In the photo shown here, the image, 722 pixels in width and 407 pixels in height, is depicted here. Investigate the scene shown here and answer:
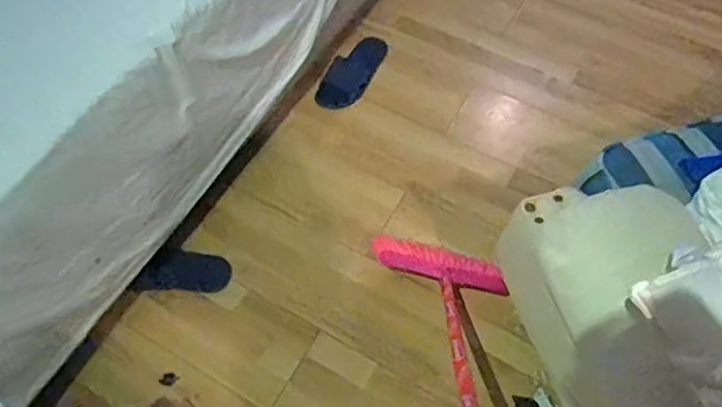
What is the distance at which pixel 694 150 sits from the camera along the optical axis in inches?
40.54

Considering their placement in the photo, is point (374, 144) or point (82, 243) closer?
point (82, 243)

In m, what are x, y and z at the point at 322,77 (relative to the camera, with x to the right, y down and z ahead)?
(-0.100, -0.326, 1.572)

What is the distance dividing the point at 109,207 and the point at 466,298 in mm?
748

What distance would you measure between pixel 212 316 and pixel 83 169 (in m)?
0.44

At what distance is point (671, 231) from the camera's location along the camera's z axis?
28.18 inches

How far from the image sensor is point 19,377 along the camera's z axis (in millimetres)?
1045

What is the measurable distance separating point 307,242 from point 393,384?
0.38 m

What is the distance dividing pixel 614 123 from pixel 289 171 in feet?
2.60

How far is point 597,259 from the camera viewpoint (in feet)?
2.35

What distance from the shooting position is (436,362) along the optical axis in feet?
4.09

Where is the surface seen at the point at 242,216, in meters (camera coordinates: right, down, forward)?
(-0.283, 0.031, 1.443)

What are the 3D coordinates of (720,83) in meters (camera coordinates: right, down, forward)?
(0.977, -0.327, 1.644)

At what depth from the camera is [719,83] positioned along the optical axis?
5.388 feet

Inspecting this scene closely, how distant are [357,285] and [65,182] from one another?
2.030 ft

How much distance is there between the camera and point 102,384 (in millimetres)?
1253

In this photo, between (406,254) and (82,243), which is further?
(406,254)

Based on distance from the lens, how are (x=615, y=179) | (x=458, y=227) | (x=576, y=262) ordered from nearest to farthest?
(x=576, y=262) < (x=615, y=179) < (x=458, y=227)

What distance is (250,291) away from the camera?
4.432 feet

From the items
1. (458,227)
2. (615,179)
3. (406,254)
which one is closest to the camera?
(615,179)

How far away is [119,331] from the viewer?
4.275ft

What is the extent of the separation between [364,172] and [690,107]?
942 millimetres
